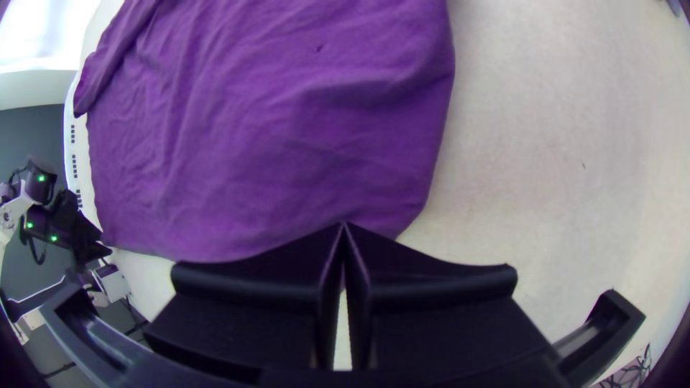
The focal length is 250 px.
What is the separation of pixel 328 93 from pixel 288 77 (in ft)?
0.08

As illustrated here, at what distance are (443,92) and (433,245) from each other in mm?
77

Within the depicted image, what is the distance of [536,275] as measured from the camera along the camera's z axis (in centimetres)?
10.2

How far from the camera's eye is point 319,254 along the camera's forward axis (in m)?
0.06

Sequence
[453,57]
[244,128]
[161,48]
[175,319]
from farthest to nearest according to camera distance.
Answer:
[161,48] → [244,128] → [453,57] → [175,319]

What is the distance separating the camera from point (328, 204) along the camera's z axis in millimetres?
115

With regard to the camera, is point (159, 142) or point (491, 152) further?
point (159, 142)

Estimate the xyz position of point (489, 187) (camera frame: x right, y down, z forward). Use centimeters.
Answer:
(7.1, 1.1, 10.7)

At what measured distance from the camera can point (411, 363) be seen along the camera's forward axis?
27mm

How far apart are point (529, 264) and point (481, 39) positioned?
4.94 inches

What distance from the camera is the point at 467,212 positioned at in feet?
0.37

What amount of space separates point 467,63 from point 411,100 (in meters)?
0.04

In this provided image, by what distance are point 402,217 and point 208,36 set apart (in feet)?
0.52

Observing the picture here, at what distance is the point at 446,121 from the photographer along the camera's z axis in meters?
0.11

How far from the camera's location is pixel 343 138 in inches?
4.19

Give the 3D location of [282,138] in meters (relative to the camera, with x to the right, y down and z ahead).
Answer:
(-0.029, -0.012, 0.110)

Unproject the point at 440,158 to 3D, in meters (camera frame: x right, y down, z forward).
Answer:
(0.046, -0.003, 0.113)

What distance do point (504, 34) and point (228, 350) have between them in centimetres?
15.2

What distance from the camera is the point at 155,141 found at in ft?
0.53

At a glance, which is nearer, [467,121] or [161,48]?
[467,121]

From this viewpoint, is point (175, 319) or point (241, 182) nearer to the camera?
point (175, 319)

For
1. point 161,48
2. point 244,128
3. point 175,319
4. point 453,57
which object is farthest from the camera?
point 161,48

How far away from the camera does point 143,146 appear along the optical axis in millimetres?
174
